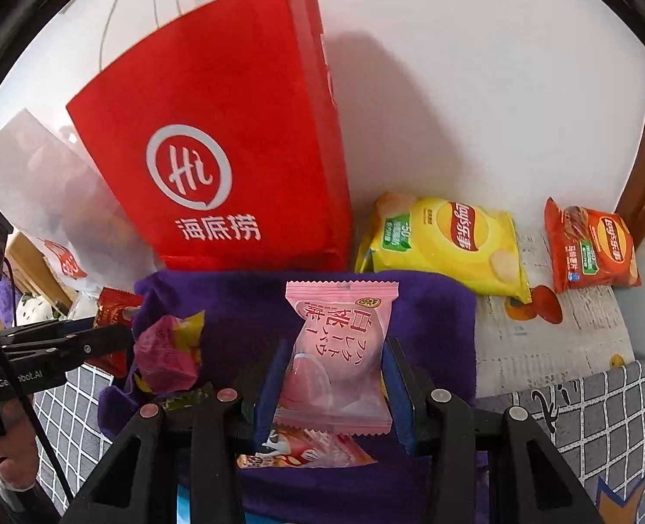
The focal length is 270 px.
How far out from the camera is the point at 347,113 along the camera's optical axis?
0.244 metres

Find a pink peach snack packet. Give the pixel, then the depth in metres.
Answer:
[342, 354], 0.105 metres

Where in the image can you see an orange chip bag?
(590, 246)

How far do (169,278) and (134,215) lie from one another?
8.7cm

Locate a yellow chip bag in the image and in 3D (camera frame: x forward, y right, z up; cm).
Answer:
[451,246], at (24.1, 12.6, 1.7)

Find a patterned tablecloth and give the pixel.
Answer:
(590, 415)

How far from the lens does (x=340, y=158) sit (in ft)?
0.824

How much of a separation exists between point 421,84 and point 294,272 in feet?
0.744

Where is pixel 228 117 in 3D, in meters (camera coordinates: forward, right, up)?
(0.148, -0.061, 0.094)

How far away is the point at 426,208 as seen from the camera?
26.7 cm

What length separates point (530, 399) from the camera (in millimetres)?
153

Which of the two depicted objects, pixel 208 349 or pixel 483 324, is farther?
pixel 208 349

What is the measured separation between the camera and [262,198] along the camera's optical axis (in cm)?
19.9

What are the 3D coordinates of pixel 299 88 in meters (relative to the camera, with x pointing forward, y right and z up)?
(0.128, -0.014, 0.098)

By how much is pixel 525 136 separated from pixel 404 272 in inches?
8.68

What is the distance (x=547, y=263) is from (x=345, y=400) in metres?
0.322

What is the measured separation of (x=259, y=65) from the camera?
0.118m

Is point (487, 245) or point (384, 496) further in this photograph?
point (487, 245)

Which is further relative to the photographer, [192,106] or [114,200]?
[114,200]

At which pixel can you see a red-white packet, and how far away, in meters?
[303,452], 0.134 meters

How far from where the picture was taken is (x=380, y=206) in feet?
0.938

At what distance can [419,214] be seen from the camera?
26.2cm
